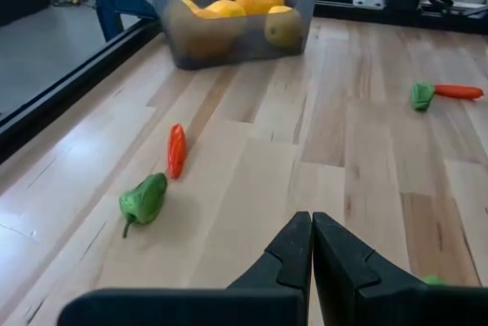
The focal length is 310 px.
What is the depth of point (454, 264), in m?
0.20
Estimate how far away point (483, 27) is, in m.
0.50
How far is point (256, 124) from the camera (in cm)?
30.2
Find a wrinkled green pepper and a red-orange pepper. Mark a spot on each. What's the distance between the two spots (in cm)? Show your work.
Wrinkled green pepper: at (141, 200), depth ≈ 20.2 cm
Red-orange pepper: at (176, 146), depth ≈ 25.9 cm
Difference in the image plane ≈ 4.1 cm
Depth difference = 25.9 - 20.2 = 5.7 cm
Straight-line distance = sqrt(difference in the image plane^2 + depth difference^2) = sqrt(4.1^2 + 5.7^2) = 7.0 cm
